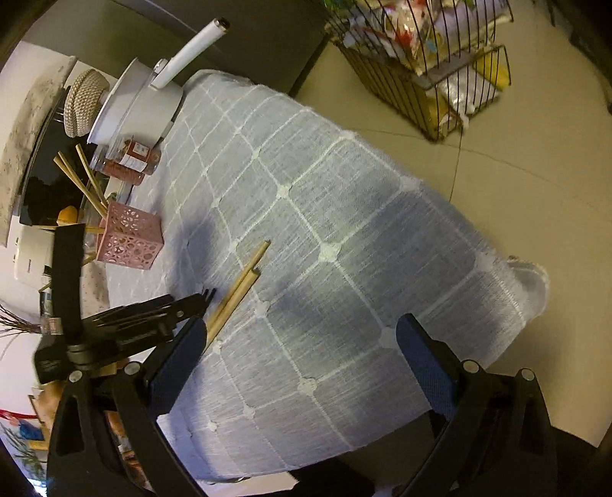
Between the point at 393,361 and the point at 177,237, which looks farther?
the point at 177,237

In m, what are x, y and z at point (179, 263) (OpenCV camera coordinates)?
(-0.161, 0.014, 0.281)

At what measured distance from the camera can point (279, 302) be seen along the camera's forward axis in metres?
0.179

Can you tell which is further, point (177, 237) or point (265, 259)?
point (177, 237)

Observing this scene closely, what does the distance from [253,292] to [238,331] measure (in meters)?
0.040

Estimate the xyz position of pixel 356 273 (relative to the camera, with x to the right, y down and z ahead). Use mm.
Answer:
(36, 13, 151)

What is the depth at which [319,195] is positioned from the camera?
0.178 meters

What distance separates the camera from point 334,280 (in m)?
0.158

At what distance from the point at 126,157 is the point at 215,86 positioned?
22.5cm

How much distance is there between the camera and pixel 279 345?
0.172 meters

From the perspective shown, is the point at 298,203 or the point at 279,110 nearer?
the point at 298,203

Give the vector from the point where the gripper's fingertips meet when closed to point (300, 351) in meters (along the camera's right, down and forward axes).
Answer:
(-0.002, 0.036, 0.032)

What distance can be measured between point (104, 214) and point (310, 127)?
307 mm

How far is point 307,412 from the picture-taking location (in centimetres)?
14.8

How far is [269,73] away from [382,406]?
2.604 ft

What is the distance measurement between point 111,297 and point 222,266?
0.474 meters

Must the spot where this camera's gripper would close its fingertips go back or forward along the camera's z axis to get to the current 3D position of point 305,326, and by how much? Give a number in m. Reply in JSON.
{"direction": "forward", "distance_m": 0.034}

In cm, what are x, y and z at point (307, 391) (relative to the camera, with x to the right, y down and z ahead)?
(0.4, 10.2, 15.2)

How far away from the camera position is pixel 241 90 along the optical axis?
29.0 cm

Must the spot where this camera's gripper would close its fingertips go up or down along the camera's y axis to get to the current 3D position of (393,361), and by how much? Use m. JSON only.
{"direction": "down", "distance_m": 0.030}

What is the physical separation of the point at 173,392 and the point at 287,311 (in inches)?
4.41

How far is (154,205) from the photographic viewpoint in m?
0.371

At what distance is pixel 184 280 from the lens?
267 mm

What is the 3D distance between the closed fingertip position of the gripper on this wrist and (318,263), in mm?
49

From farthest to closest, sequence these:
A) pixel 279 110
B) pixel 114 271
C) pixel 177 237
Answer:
pixel 114 271, pixel 177 237, pixel 279 110

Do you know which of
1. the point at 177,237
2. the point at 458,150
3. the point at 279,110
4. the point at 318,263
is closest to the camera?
the point at 318,263

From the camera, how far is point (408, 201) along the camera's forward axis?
0.140 meters
